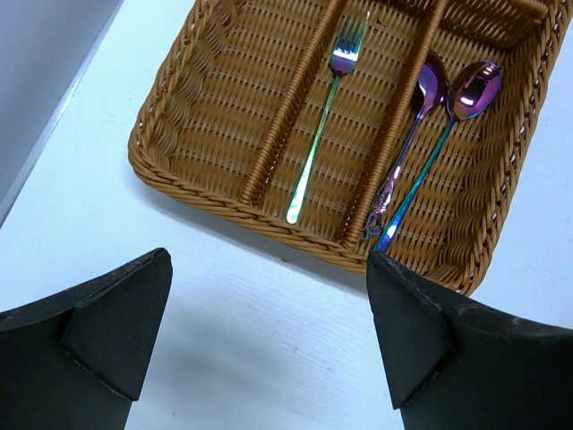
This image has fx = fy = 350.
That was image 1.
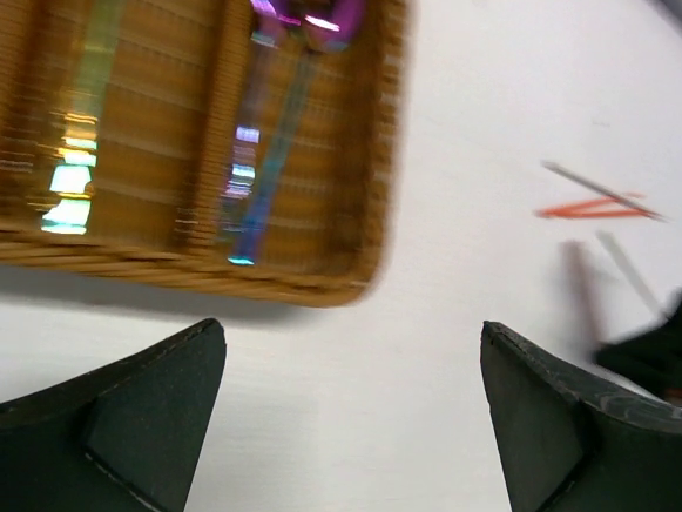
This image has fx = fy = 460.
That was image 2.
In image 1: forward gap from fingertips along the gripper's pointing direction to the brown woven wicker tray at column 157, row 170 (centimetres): 11.4
